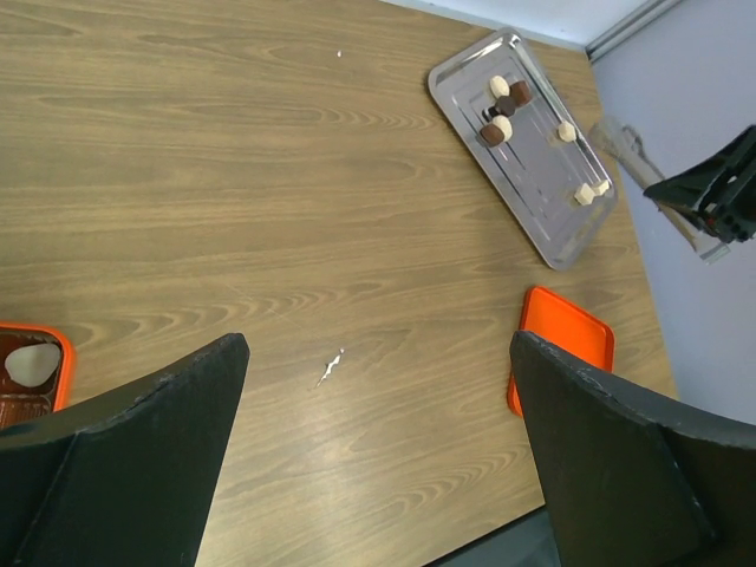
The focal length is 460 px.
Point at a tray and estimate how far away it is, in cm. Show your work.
Location: (536, 171)
Endpoints: (465, 50), (591, 239)
Size in pixels = √((591 - 465)² + (239 - 50)²) = 227 px
True size ≈ 35.3 cm
Distance from the camera = focal length · true size / size in pixels = 460 · 35.3 / 227 = 71.5 cm
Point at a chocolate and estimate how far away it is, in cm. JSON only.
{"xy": [517, 91], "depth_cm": 72.5}
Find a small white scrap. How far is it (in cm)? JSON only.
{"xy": [332, 365], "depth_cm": 48.9}
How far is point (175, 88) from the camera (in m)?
0.465
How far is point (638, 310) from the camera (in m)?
0.787
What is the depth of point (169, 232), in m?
0.434
